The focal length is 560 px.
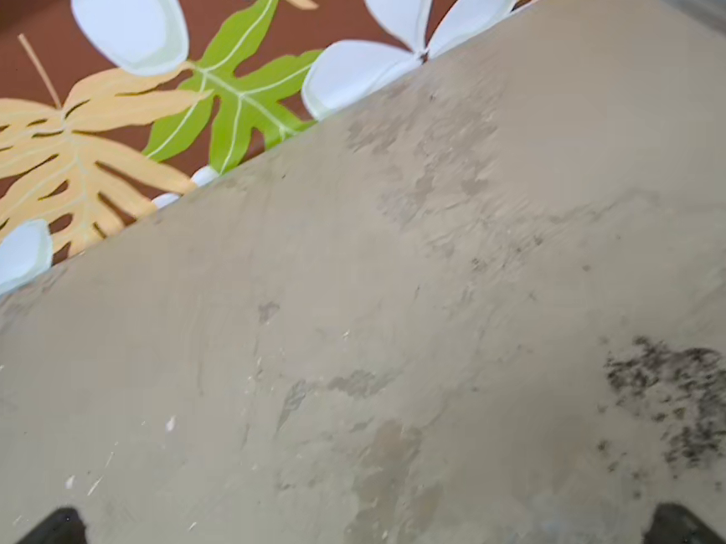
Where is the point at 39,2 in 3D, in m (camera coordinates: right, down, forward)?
(-0.251, -0.196, 0.422)

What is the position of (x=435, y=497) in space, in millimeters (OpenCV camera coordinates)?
(32, 92, 260)

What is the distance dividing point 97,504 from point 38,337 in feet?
0.627

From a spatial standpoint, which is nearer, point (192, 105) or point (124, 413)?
point (124, 413)

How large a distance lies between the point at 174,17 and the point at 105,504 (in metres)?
0.337

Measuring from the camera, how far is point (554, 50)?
413 mm

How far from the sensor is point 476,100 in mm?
417

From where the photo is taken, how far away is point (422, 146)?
16.16 inches

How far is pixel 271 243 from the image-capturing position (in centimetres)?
41.7

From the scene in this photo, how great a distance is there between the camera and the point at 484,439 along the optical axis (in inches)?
10.46

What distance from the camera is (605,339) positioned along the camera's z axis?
268 mm

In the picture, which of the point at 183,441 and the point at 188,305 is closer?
the point at 183,441

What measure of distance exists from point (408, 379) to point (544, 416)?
0.071 meters

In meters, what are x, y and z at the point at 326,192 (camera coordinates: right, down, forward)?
(-0.027, -0.058, 0.426)

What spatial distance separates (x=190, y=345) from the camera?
389 mm

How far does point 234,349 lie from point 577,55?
30.6cm

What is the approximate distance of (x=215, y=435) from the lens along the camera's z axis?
0.333 meters

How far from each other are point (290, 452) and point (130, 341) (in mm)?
178

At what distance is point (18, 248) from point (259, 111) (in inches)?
10.81

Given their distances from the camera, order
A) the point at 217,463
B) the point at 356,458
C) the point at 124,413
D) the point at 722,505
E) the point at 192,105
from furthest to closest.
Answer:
the point at 192,105 → the point at 124,413 → the point at 217,463 → the point at 356,458 → the point at 722,505

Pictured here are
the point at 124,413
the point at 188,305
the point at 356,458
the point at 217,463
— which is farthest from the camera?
the point at 188,305

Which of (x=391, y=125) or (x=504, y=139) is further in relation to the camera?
(x=391, y=125)

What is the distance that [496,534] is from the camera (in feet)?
0.791
